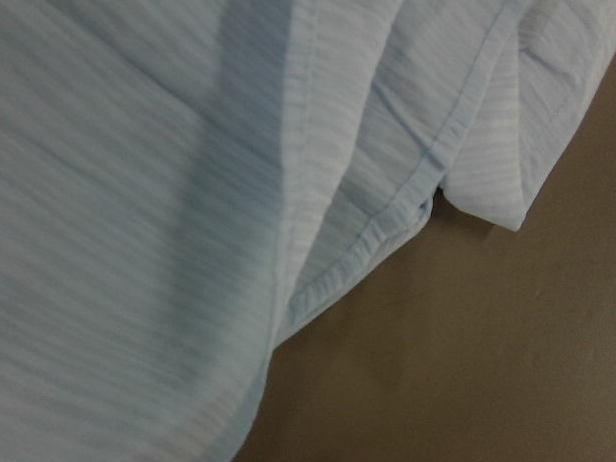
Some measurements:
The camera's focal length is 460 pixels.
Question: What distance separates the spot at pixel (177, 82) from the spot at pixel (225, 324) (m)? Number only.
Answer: 0.074

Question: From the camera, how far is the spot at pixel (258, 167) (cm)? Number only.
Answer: 14.3

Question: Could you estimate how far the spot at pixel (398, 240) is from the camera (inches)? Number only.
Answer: 6.6

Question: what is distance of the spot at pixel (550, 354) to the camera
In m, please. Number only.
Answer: 0.211

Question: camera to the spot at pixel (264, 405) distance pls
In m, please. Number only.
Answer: 0.157

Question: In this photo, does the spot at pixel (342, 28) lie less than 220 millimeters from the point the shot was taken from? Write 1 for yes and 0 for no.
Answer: 1

